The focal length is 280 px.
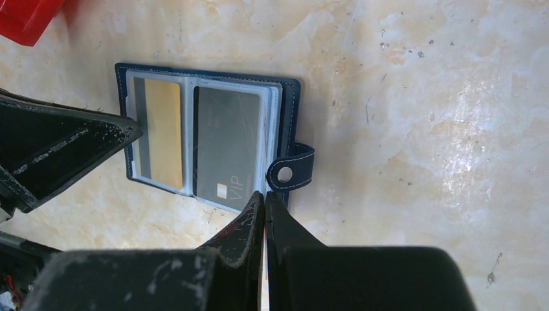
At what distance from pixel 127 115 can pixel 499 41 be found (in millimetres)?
259

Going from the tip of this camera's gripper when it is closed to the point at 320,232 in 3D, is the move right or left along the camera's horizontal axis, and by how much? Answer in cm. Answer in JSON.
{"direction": "right", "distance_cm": 3.8}

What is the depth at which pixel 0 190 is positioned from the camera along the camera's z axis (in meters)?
0.158

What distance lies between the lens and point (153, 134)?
0.745 ft

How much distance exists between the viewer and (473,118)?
6.03 inches

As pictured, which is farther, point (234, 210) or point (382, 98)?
point (234, 210)

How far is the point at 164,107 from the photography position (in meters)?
0.215

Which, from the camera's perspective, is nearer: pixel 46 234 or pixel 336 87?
pixel 336 87

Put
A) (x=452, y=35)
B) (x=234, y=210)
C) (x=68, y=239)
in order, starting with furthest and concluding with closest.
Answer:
(x=68, y=239) > (x=234, y=210) > (x=452, y=35)

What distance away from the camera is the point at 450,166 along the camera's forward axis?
6.42 inches

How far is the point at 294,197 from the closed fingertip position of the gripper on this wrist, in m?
0.060

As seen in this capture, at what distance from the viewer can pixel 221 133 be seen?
20.2cm

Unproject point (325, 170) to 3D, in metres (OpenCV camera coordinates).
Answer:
(0.035, 0.009, 0.192)

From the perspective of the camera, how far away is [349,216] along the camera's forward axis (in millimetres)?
194

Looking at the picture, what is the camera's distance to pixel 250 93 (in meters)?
0.184

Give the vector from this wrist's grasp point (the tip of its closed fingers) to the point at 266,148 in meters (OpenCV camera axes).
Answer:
(-0.002, -0.026, 0.040)

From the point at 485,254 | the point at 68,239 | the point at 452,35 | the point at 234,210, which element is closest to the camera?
the point at 452,35

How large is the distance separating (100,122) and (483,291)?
27.6 centimetres

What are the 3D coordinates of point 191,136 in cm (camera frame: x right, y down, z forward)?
(-6.3, -1.6, 21.3)

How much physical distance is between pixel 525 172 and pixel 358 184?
8.9 cm

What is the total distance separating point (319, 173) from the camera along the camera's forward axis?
194 mm

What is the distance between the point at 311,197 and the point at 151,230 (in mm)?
168

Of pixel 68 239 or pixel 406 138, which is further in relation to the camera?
pixel 68 239

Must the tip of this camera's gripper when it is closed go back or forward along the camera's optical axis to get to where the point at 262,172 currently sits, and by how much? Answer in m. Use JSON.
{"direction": "forward", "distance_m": 0.046}

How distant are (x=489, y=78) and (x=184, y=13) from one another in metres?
0.196

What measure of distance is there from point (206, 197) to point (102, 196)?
0.450 ft

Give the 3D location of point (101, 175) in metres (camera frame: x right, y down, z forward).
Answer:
(-0.172, 0.018, 0.277)
